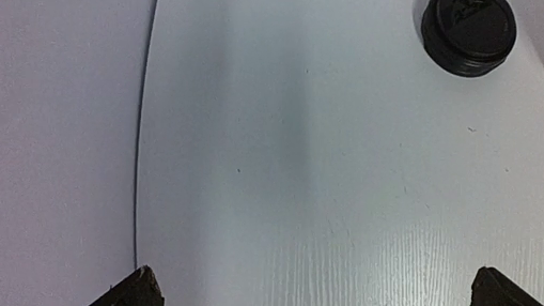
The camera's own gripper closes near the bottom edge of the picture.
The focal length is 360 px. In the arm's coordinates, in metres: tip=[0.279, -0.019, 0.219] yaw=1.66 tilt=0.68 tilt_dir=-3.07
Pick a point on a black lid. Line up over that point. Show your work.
Black lid: at (468, 21)
Where the gripper would land: (316, 226)
Offset right in the image ~ 0.135 m
Offset up in the image ~ 0.174 m
Image right, in the arm's axes = (cos(yaw), sin(yaw)) = (cos(1.66), sin(1.66)) = (-0.089, 0.996)
Image up, in the arm's axes = (-sin(yaw), cos(yaw)) = (-0.996, -0.089)
Move = offset right * image right + offset up * image up = 0.135 * (-0.089, 0.996) + 0.174 * (-0.996, -0.089) = (-0.185, 0.119) m
Target = tip + move = (0.279, -0.019) + (-0.185, 0.119) = (0.094, 0.100) m
Length of the move = sqrt((-0.185)**2 + 0.119**2) = 0.220 m
Lined up already (within 0.02 m)? 0.220 >= 0.02, so no
